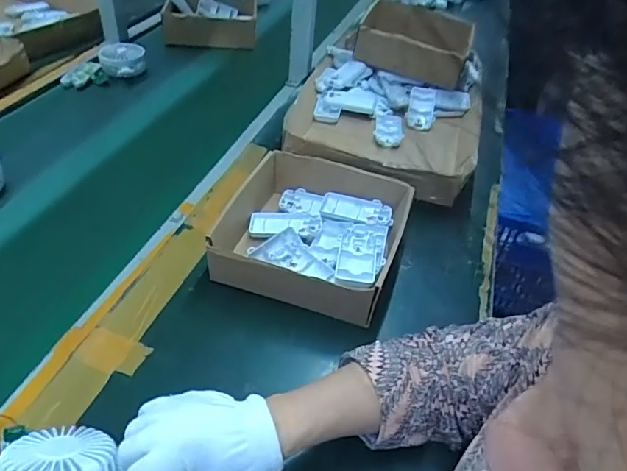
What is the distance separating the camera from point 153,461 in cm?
32.5

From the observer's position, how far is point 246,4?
118.8cm

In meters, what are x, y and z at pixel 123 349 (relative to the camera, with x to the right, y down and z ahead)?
(-0.198, 0.118, 0.516)

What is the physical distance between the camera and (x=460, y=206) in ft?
2.397

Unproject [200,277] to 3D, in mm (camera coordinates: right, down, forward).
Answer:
(-134, 50, 589)

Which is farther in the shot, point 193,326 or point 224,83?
point 224,83

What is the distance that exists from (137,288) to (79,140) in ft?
1.517

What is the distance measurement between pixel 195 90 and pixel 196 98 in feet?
0.055

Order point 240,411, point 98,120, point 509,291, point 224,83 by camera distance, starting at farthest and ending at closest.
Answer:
1. point 509,291
2. point 224,83
3. point 98,120
4. point 240,411

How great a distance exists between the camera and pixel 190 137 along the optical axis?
1.078 meters

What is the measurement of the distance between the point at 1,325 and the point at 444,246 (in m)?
0.612

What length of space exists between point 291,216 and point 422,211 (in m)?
0.190

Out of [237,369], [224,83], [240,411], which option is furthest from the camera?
[224,83]

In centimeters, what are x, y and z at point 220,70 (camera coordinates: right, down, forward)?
(-20.4, -36.1, 108.7)

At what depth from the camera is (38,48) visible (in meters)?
1.037

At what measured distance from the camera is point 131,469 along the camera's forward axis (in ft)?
1.075

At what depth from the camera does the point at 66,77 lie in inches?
36.36

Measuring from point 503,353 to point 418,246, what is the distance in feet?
1.001

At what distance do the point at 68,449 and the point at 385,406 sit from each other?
0.251 meters

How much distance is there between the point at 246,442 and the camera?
345 millimetres

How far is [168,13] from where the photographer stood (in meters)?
1.075

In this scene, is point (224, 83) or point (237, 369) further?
point (224, 83)

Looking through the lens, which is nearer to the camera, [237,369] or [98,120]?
[237,369]
